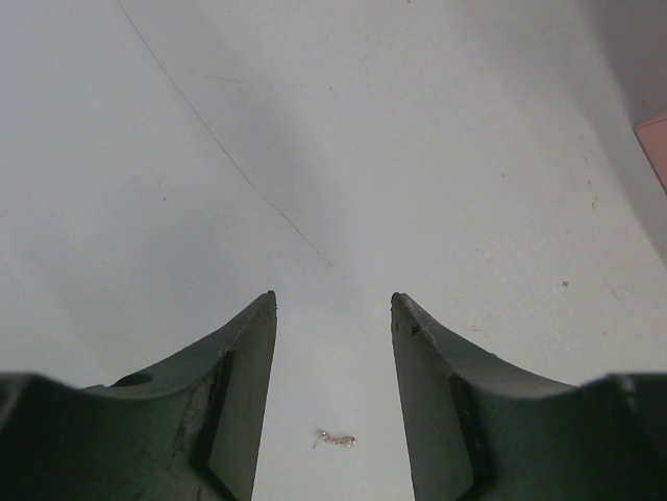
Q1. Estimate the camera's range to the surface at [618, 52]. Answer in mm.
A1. 274 mm from the camera.

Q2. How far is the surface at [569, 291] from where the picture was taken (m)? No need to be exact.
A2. 0.28 m.

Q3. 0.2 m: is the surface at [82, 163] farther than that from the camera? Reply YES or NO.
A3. YES.

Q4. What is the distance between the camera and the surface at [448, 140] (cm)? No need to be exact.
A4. 27 cm.

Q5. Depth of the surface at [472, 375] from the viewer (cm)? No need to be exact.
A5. The camera is 8 cm from the surface at [472, 375].

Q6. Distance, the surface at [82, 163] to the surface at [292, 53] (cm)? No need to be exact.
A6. Looks like 15 cm.

